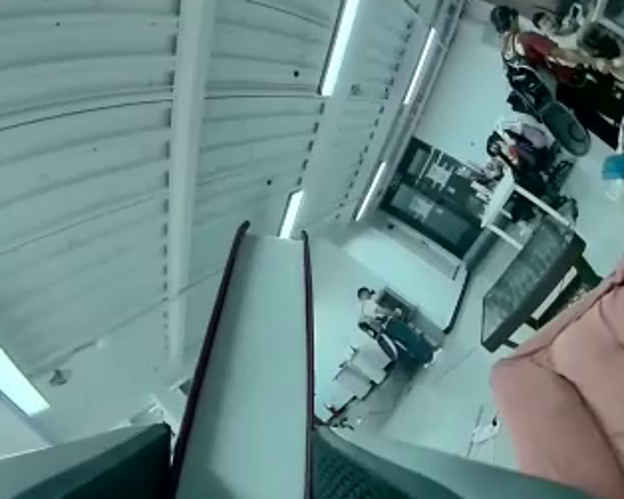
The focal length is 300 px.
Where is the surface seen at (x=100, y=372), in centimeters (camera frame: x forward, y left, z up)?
(254.8, 225.5, -133.2)

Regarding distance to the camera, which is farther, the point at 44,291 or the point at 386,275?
the point at 386,275

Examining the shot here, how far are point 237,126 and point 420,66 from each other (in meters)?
3.342

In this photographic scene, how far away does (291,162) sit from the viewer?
3.641 metres

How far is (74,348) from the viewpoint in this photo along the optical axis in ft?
6.880

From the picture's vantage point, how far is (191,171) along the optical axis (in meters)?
2.094

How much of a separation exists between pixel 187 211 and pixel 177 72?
1051mm

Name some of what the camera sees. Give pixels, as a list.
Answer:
- white page block (231, 480)

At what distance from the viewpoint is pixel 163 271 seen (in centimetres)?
270.4

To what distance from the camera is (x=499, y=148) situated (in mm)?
3903

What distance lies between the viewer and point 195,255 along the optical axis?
3021 mm

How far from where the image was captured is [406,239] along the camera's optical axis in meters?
5.936

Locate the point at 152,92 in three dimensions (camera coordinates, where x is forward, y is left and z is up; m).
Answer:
(1.656, 0.973, 1.046)

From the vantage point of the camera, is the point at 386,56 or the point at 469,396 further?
the point at 386,56

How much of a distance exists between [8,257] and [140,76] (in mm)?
1418

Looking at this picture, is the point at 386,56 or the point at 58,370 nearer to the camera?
the point at 58,370

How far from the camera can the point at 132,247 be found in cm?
219.0

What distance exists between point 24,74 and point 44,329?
1.879m
